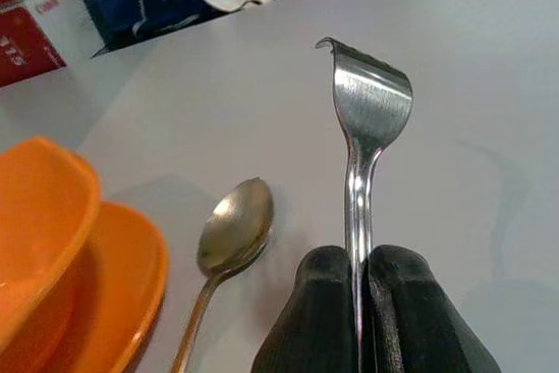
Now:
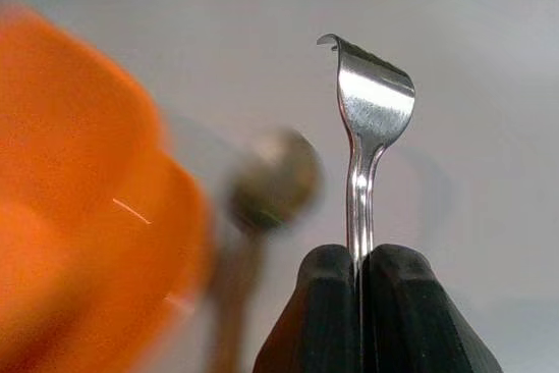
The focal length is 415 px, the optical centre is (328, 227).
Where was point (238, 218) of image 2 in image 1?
[204, 265]
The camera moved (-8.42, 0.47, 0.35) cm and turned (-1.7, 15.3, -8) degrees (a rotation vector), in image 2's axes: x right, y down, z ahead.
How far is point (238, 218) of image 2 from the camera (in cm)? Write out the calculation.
In image 1: (204, 265)
Lens distortion: small
Without the rotation = (204, 265) rotated by (1.7, -15.3, 8) degrees = (66, 228)
Disparity in x = 66 − 238 = -172 px
Pixels from centre = 66 − 328 = -262 px
Depth = (focal length × move right − pixels from centre × move ahead) ÷ disparity = (415 × (-8.42) − (-262) × 0.35) ÷ (-172) = (-3494.3 − (-91.7)) ÷ (-172) = -3402.6 ÷ (-172) = 19.8 cm
